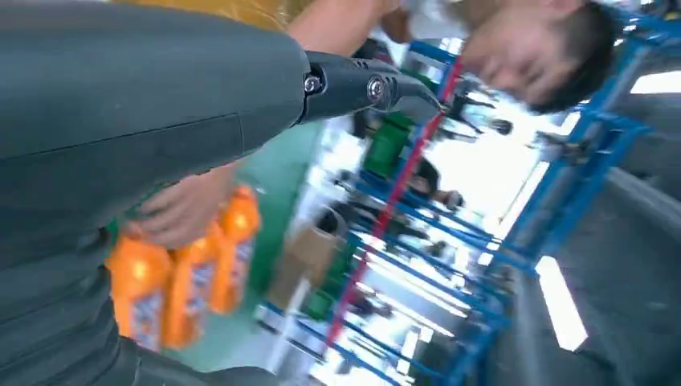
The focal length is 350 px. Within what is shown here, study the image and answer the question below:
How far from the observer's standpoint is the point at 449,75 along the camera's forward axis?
89.38 inches

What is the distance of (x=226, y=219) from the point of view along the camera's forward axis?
58.1 centimetres

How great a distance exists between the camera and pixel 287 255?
100.9 cm

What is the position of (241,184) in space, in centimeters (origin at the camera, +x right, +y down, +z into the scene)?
(-18.2, -1.8, 59.5)

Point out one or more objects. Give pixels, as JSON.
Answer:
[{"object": "bottles", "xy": [181, 274]}]

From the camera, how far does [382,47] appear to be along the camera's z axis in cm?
92.8

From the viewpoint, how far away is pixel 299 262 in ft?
3.27

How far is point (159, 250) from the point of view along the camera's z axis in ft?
1.43

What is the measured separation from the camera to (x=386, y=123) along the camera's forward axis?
97.72 inches

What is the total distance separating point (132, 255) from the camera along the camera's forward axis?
1.353 feet
